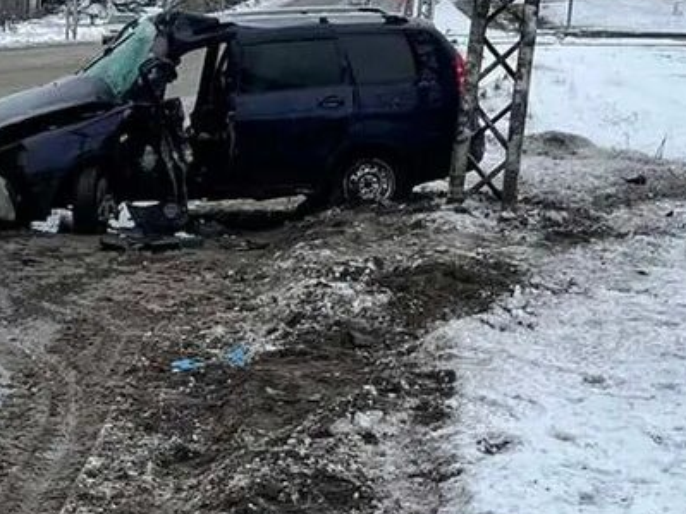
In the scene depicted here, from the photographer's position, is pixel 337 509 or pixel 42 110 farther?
pixel 42 110

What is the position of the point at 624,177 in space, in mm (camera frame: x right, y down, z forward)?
(3147, -924, 13097)

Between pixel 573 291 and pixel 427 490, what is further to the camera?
pixel 573 291

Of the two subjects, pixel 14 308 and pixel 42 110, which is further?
pixel 42 110

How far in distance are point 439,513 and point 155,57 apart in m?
5.66

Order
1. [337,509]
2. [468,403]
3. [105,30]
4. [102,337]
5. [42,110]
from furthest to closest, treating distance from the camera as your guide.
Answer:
[105,30] > [42,110] > [102,337] > [468,403] > [337,509]

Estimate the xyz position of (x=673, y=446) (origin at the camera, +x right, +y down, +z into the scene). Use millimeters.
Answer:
(1384, 791, 5096)

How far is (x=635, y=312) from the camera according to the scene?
723cm

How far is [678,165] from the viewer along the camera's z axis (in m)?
14.4

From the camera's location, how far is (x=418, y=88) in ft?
33.3

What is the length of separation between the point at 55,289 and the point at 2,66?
2282cm

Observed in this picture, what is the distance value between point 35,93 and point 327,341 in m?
4.52

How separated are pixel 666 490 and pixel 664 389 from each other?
126 centimetres

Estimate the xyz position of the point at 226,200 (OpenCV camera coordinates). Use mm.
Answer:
(-1061, -513, 10008)

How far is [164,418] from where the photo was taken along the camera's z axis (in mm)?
5590

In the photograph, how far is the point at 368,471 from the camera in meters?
4.85

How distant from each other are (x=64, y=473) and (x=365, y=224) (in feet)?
15.8

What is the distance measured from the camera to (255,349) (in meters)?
6.48

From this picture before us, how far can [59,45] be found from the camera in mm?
42874

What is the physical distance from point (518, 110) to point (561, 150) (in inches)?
201

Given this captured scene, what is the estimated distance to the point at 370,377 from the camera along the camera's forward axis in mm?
6013

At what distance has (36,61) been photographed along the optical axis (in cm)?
3141

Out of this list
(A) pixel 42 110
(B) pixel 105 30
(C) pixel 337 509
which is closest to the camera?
(C) pixel 337 509
